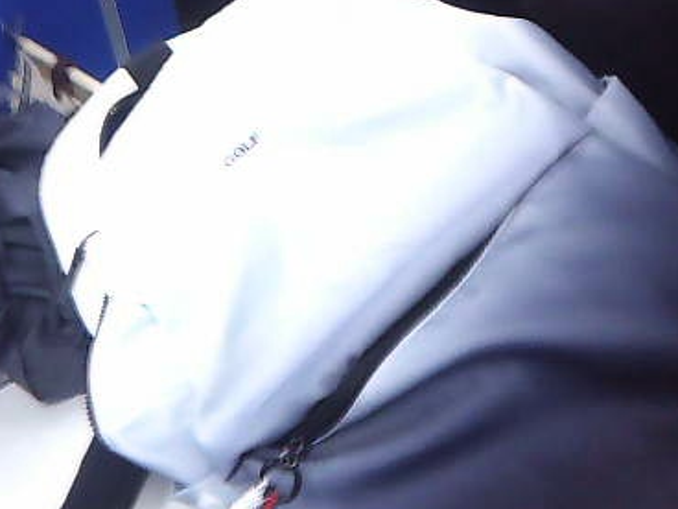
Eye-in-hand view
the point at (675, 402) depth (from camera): 16.8 inches
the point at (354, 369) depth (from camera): 17.6 inches
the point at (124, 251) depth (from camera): 20.7 inches
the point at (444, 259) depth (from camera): 18.1 inches
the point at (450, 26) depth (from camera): 19.8 inches
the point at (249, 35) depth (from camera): 20.3 inches
